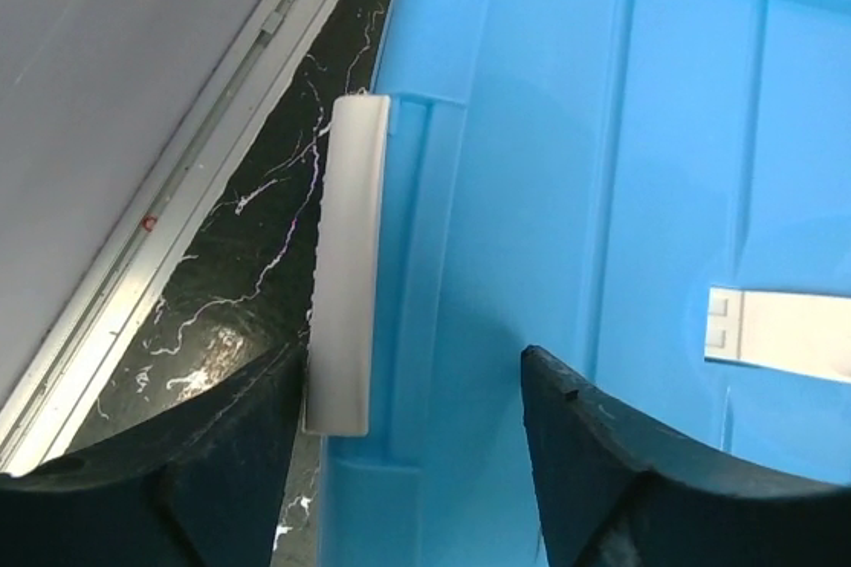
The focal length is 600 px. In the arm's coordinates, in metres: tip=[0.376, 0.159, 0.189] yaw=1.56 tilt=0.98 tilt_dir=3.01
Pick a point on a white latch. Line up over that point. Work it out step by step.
White latch: pixel (346, 262)
Spot straight below the gripper: (408, 359)
Gap right in the picture ≈ -0.017 m
Gap up in the picture ≈ 0.023 m
Picture right, in the arm's axes = (cos(yaw), sin(yaw)) = (cos(1.56), sin(1.56)) = (0.011, 1.000)
Picture up, in the arm's axes = (-sin(yaw), cos(yaw)) = (-1.000, 0.011)
Move = gap right · picture right + gap up · picture up = -0.017 · (0.011, 1.000) + 0.023 · (-1.000, 0.011) = (-0.023, -0.017) m
Target = tip + move = (0.376, 0.159) + (-0.023, -0.017) = (0.353, 0.142) m
Length of the move = √((-0.023)² + (-0.017)²) = 0.029 m
Lined up to begin with (within 0.02 m)? 0.029 ≥ 0.02, so no
